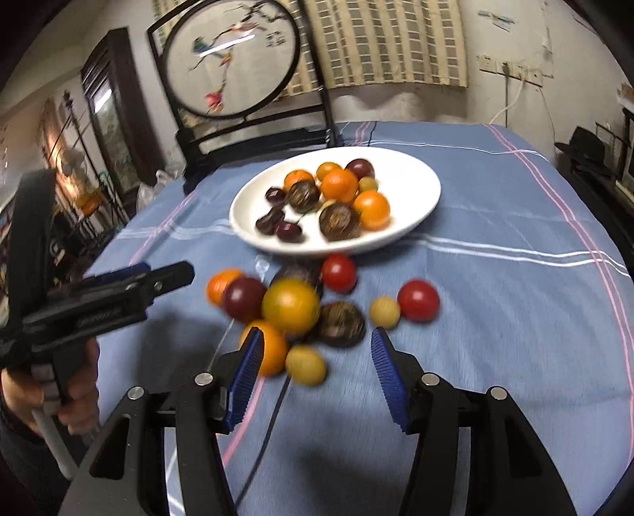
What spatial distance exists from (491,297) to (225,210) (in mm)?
371

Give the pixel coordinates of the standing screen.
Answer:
(232, 60)

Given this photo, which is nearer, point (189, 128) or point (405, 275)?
point (405, 275)

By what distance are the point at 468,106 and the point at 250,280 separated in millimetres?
1145

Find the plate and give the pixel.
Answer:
(420,206)

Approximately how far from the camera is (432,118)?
83.8 cm

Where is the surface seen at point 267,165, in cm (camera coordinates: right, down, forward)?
(-10.5, -21.5, 46.4)

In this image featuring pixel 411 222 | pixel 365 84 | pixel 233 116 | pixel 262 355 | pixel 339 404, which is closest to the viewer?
pixel 262 355

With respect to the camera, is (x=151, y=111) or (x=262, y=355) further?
(x=151, y=111)

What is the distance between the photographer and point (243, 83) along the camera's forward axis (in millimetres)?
786

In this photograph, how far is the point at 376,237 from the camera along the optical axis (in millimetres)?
190

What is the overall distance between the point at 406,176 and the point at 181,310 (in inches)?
12.59

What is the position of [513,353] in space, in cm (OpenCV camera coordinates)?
(14.1, 6.0, 12.6)

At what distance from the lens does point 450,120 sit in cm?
81.1

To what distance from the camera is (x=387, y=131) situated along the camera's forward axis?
19.26 inches

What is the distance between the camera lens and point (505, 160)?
31.3cm

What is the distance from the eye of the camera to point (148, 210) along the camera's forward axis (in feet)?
1.522

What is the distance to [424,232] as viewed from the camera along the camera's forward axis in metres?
0.234

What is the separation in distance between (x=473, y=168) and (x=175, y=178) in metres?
1.579
